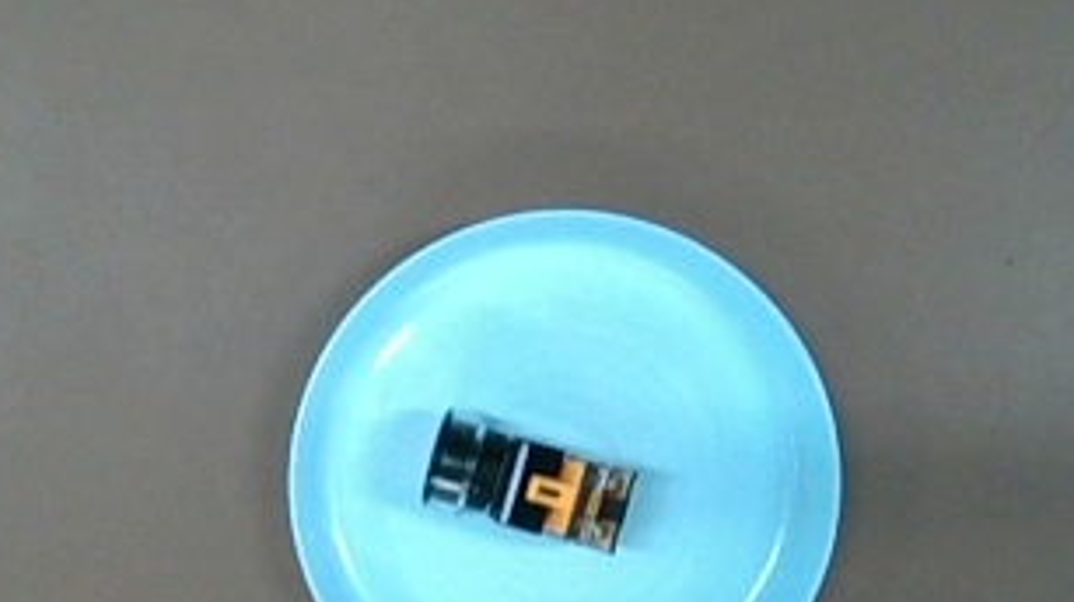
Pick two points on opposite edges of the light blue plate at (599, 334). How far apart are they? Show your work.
True size ≈ 18.5 cm
Edges: (292, 483), (837, 483)
Size in pixels = 837 - 292 = 545 px
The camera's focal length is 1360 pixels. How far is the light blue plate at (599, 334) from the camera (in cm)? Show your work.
Distance = focal length × true size / size in pixels = 1360 × 18.5 / 545 = 46.2 cm
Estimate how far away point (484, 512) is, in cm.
47.6
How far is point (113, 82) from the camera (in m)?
0.485
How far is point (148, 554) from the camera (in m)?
0.493
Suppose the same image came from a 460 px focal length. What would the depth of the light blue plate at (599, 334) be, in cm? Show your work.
Distance = focal length × true size / size in pixels = 460 × 18.5 / 545 = 15.6 cm
